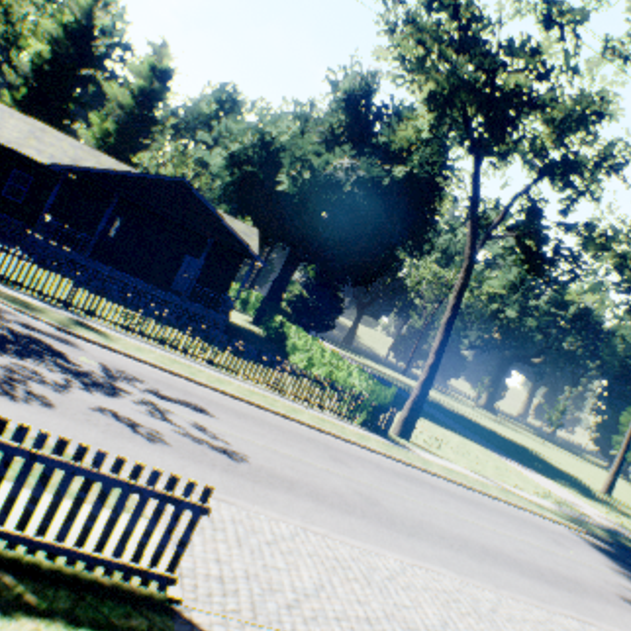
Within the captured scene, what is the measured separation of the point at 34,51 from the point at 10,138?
118ft

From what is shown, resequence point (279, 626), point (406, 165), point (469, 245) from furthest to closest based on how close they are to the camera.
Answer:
point (406, 165) > point (469, 245) > point (279, 626)

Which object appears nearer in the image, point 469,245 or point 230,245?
point 469,245

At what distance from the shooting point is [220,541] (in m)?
9.06

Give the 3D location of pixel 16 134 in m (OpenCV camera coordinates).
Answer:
(-16.26, -10.15, 36.40)

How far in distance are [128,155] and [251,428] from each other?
62.8m

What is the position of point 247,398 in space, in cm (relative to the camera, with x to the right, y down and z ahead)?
(-196, 252, 1996)

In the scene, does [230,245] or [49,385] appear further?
[230,245]

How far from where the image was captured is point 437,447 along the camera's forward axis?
95.0 feet

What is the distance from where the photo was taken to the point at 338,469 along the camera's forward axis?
16434 mm

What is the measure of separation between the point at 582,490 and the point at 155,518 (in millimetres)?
38859

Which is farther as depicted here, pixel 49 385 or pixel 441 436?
pixel 441 436

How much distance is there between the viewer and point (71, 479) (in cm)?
681

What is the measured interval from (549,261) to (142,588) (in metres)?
26.5

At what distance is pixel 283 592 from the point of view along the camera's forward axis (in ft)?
27.5

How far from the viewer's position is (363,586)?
955cm

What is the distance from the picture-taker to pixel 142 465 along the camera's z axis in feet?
22.8

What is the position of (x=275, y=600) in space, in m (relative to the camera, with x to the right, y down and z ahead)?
(-0.44, 3.53, 8.13)

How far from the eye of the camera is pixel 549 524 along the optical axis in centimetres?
2219

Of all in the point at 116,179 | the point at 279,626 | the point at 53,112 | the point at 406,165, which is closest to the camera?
the point at 279,626

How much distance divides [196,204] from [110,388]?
19947mm

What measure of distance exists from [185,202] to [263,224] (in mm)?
20734

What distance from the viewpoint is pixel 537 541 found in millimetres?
18259
